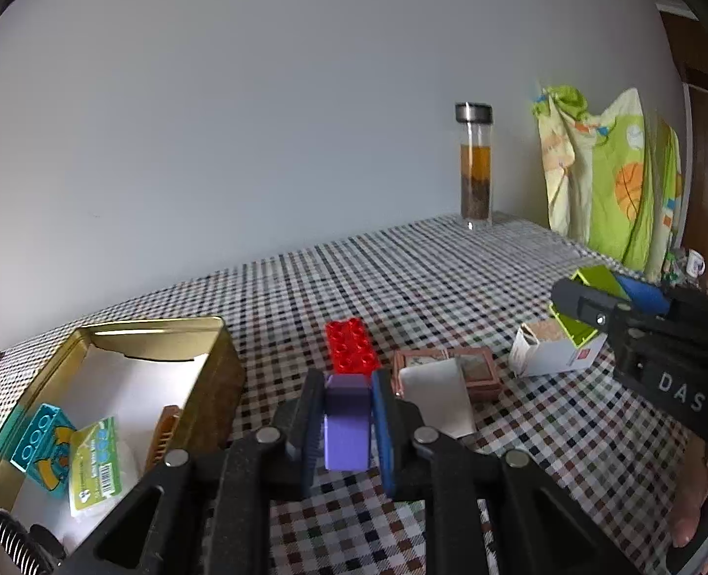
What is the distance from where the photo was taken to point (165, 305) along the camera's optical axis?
34.6 cm

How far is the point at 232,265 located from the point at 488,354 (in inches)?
15.08

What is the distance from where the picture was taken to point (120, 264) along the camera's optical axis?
0.36 meters

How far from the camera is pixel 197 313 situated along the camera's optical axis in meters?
0.32

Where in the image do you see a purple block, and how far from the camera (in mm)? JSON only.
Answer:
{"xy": [347, 428], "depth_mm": 112}

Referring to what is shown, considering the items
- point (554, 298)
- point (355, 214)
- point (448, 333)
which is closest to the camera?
point (554, 298)

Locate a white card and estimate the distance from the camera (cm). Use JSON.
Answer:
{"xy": [437, 401], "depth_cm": 15.1}

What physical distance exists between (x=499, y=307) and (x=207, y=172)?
1.328 ft

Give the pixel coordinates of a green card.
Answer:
(95, 462)

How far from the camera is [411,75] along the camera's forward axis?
15.57 inches

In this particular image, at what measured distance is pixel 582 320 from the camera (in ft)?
0.35

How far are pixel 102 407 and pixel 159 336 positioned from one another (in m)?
0.09

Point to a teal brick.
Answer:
[41, 440]

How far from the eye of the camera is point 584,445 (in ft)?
0.42

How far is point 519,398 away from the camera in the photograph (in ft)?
0.58

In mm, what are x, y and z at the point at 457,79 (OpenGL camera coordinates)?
(187, 376, -421)

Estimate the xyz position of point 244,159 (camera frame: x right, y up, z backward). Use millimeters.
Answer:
(-153, 182, -376)

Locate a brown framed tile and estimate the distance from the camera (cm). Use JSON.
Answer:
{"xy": [474, 372], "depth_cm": 18.4}

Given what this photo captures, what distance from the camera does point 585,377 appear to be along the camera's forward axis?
17.8cm

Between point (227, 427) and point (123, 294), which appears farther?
point (123, 294)

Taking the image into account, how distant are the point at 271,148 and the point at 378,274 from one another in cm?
23.6

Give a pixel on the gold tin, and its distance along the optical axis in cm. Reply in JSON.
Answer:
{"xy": [218, 354], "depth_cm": 18.3}

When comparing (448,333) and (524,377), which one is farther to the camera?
(448,333)
